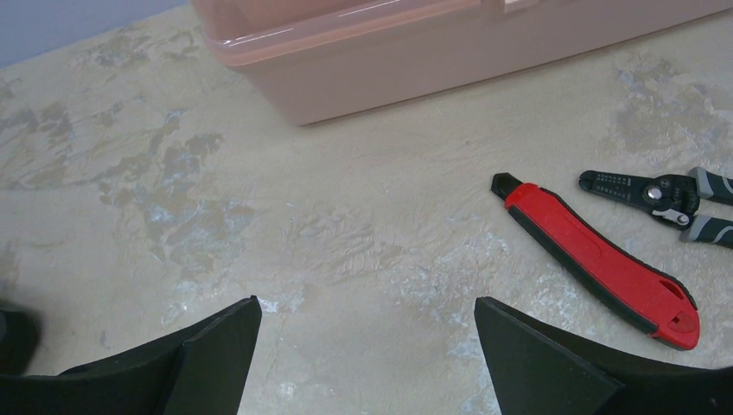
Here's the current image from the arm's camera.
Is the glossy handle at [713, 185] rightward of where the gripper currently is? Yes or no?
=> yes
Tell me the along-axis distance from the gripper's tips to the glossy handle at [713, 185]. I need it in mm. Tell me briefly.
=> Around 119mm to go.
